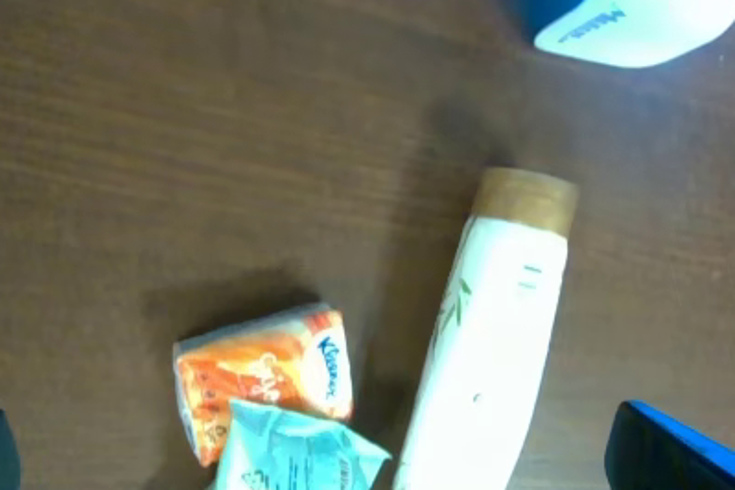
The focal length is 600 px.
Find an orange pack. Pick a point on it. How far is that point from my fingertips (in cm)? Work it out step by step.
Where the fingertips would meet: pixel (309, 440), depth ≈ 9.5 cm
Orange pack: pixel (271, 361), depth ≈ 25.6 cm
Ahead = object depth − fingertip depth = 25.6 − 9.5 = 16.1 cm
Right of the fingertips ≈ -1.8 cm
Down from the fingertips ≈ 2.3 cm
Total distance = √(ahead² + right² + down²) = √(16.1² + (-1.8)² + 2.3²) = 16.4 cm
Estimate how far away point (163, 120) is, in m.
0.266
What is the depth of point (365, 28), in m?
0.296
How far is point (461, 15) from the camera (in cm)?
31.4
